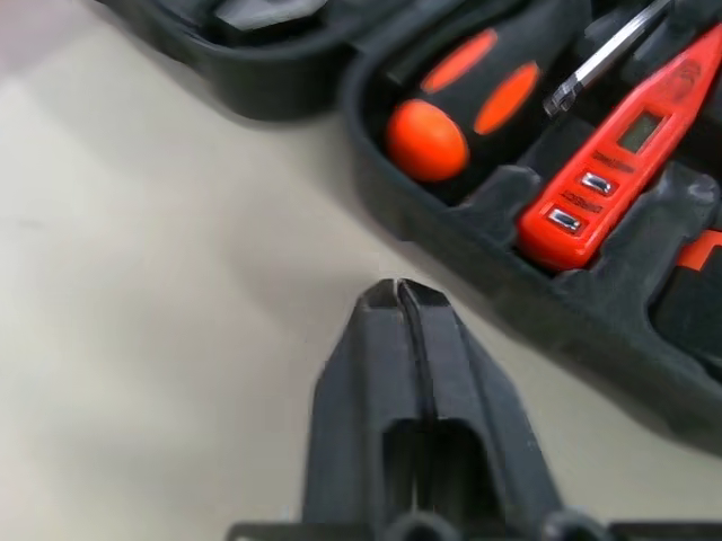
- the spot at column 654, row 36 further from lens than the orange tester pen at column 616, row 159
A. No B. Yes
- B.
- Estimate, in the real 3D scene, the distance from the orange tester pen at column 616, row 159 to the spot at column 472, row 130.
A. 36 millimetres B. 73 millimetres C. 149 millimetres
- A.
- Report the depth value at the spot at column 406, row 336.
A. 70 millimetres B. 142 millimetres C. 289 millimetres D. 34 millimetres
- A.
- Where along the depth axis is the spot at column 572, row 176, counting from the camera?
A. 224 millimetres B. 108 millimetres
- B.
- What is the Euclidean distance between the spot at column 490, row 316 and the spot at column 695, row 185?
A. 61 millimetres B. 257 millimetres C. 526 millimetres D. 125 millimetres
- A.
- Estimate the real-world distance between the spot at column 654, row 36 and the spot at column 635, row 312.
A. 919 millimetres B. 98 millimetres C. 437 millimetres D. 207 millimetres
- B.
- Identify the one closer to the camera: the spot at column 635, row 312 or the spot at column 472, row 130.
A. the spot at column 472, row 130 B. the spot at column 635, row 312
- B.
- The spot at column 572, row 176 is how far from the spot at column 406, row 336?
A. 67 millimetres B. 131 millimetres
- A.
